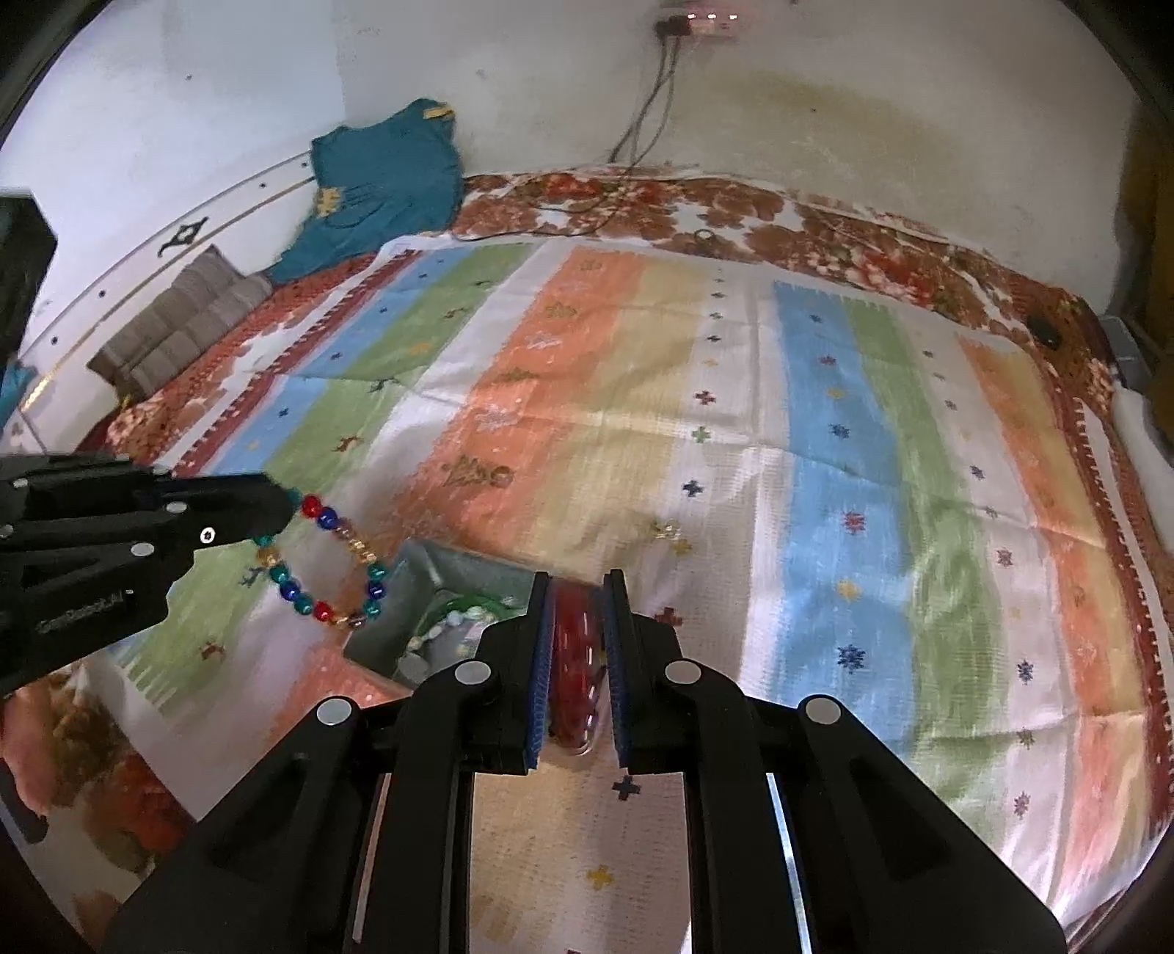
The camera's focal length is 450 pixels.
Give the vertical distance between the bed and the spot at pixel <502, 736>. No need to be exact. 205 mm
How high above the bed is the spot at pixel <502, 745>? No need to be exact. 205 mm
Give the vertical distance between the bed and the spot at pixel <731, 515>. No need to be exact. 0 mm
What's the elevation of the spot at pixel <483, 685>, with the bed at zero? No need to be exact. 204 mm
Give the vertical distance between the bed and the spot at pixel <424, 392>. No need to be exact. 0 mm
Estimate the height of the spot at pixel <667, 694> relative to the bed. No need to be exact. 201 mm
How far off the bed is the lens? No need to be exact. 283 mm
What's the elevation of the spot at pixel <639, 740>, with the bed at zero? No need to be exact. 203 mm
